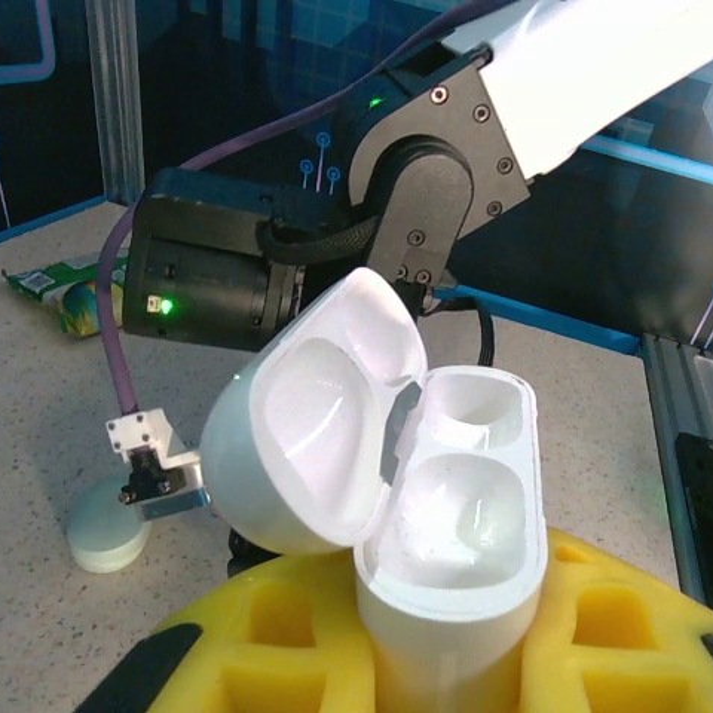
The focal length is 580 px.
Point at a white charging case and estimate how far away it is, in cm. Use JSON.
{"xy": [449, 511], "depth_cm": 7.2}
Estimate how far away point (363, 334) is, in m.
0.089
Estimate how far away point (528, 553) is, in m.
0.064
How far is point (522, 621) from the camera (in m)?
0.059
